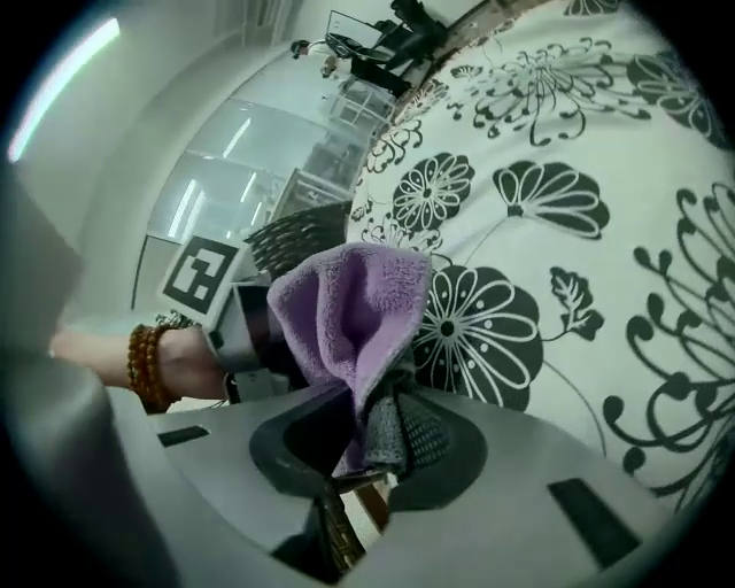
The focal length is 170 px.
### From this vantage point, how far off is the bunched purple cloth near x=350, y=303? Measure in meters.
0.095 m

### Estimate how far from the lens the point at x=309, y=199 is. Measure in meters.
1.789 m

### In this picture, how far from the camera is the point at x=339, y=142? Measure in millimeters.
2055 mm

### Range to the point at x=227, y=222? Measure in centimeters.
166.4 cm

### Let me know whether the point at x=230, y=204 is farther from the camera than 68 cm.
yes

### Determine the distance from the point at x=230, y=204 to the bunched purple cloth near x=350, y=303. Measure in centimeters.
252.7 cm

